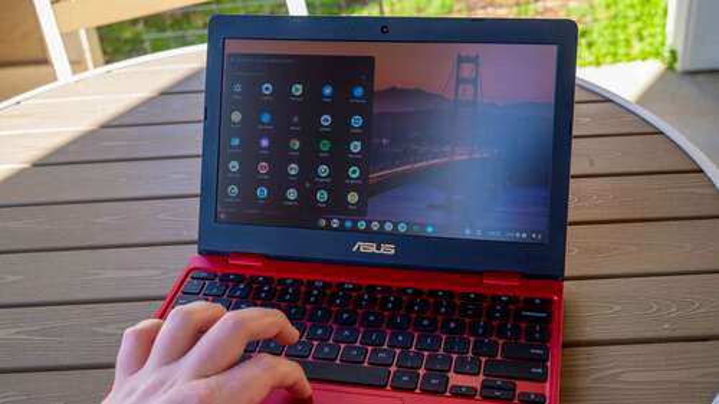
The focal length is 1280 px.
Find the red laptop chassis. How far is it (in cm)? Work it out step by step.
Position in the image: (394, 281)
Opposite edges: (176, 283), (561, 341)
Span in the image = √((561 - 176)² + (341 - 283)²) = 389 px
Physical span ≈ 29.4 cm
Distance from the camera = focal length × physical span / span in the image = 1280 × 29.4 / 389 = 96.7 cm
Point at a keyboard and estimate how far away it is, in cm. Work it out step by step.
Position in the image: (399, 334)
Opposite edges: (180, 296), (548, 360)
Span in the image = √((548 - 180)² + (360 - 296)²) = 374 px
Physical span ≈ 26.5 cm
Distance from the camera = focal length × physical span / span in the image = 1280 × 26.5 / 374 = 90.7 cm
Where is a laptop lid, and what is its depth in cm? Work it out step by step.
Position in the image: (388, 140)
Opposite edges: (204, 134), (570, 148)
Span in the image = √((570 - 204)² + (148 - 134)²) = 366 px
Physical span ≈ 28.1 cm
Distance from the camera = focal length × physical span / span in the image = 1280 × 28.1 / 366 = 98.3 cm
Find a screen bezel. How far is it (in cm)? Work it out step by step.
Position in the image: (403, 243)
Opposite edges: (204, 145), (570, 151)
Span in the image = √((570 - 204)² + (151 - 145)²) = 366 px
Physical span ≈ 28.0 cm
Distance from the camera = focal length × physical span / span in the image = 1280 × 28.0 / 366 = 97.9 cm
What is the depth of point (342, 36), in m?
1.002
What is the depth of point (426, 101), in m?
0.982
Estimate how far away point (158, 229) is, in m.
1.109
